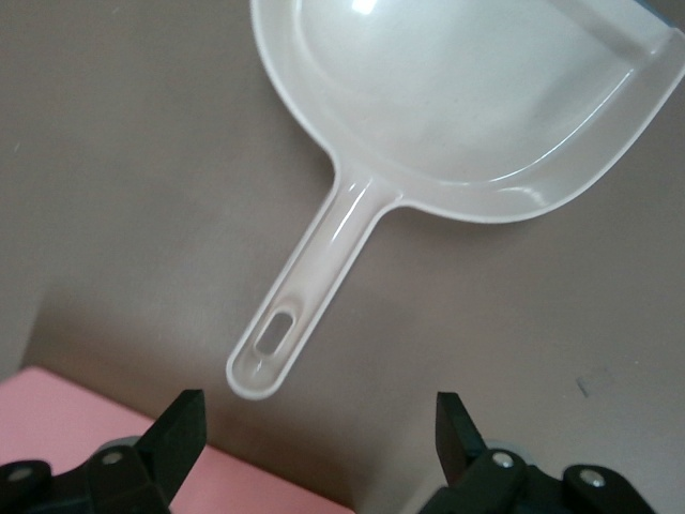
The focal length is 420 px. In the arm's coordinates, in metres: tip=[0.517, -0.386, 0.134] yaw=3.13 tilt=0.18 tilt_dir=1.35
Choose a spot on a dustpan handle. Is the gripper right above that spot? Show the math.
Dustpan handle: at (264, 353)
Where the gripper would land: (338, 296)
Gap right in the picture ≈ -0.036 m
Gap up in the picture ≈ -0.003 m
Picture right, in the arm's axes = (cos(yaw), sin(yaw)) = (cos(3.13), sin(3.13)) = (-1.000, 0.012)
Picture up, in the arm's axes = (-sin(yaw), cos(yaw)) = (-0.012, -1.000)
Move = gap right × picture right + gap up × picture up = -0.036 × (-1.000, 0.012) + (-0.003) × (-0.012, -1.000) = (0.036, 0.003) m
Goal = tip + move = (0.517, -0.386) + (0.036, 0.003) = (0.553, -0.383) m
Distance to move = √(0.036² + 0.003²) = 0.036 m
Lined up (within 0.02 m)? 0.036 ≥ 0.02, so no
